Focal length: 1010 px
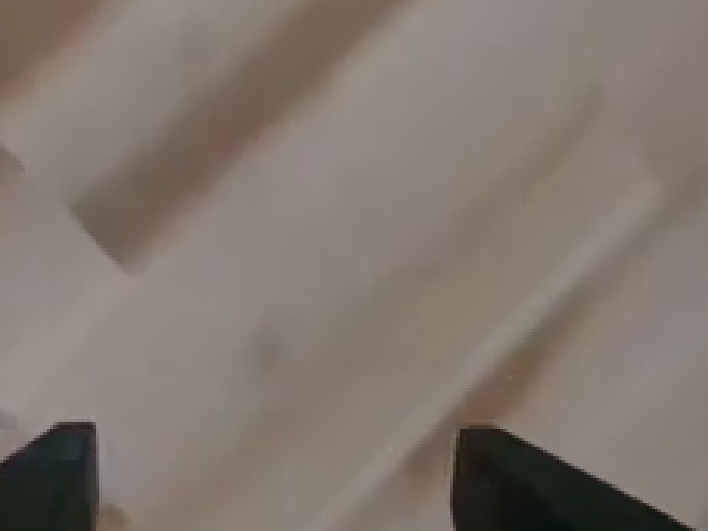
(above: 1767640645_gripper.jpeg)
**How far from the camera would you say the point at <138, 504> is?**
22.7 cm

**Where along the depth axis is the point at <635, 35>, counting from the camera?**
25.7 cm

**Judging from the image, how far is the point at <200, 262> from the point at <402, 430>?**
7.2 cm

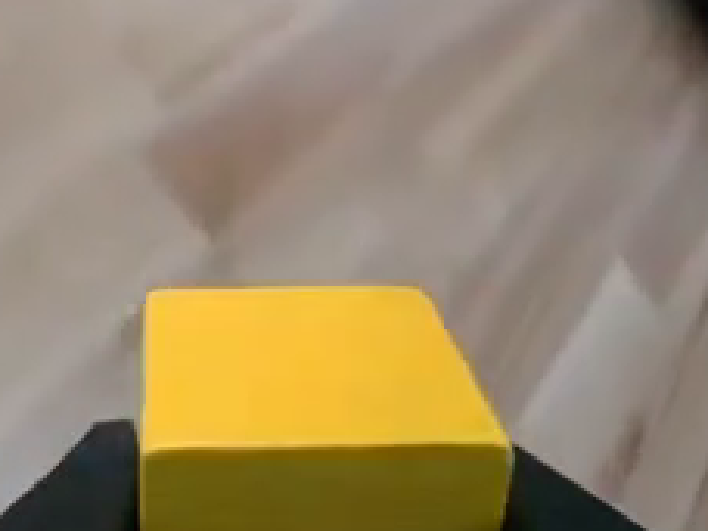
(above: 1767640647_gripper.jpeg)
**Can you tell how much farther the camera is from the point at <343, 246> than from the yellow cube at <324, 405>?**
28.4 cm

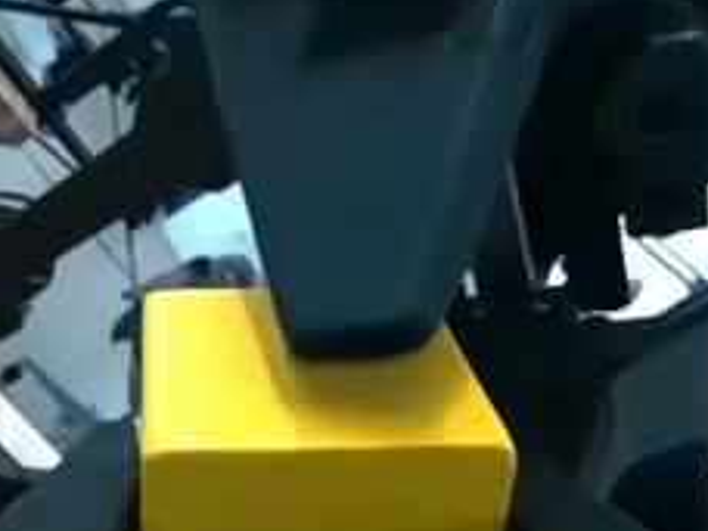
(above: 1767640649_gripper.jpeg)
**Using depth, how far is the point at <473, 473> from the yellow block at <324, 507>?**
1.3 cm

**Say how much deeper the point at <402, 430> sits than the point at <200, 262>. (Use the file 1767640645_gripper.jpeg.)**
3.8 cm

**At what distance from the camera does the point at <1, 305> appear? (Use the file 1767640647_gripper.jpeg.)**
27.9 cm

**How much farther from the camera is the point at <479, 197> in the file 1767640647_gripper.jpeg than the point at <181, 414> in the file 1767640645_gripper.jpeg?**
20.3 cm

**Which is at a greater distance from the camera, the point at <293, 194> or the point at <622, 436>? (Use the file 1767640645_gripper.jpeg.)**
the point at <622, 436>

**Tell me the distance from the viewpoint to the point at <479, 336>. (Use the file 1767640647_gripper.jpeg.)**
40.1 cm

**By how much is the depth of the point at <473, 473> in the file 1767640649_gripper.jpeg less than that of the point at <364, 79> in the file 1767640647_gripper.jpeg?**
32.3 cm

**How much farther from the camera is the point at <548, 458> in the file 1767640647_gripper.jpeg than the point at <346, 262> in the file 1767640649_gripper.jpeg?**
30.2 cm

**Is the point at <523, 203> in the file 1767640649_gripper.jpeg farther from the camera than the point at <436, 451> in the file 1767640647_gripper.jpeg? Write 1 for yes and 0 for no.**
1

